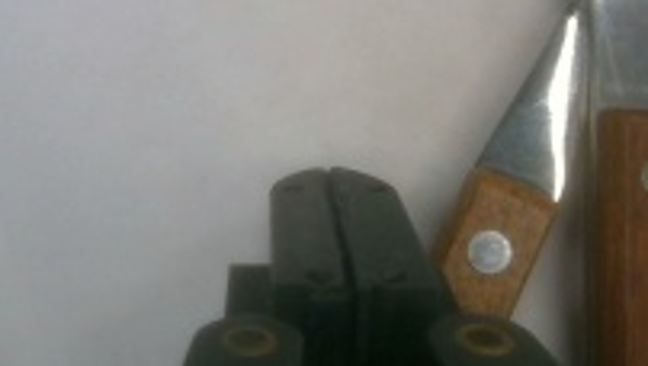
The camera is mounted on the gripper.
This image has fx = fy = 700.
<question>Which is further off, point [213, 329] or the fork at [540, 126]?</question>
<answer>the fork at [540, 126]</answer>
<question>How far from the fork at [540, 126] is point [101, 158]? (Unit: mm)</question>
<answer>71 mm</answer>
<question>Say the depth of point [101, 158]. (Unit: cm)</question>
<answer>11.5 cm</answer>
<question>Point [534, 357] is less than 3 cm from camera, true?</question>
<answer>no</answer>
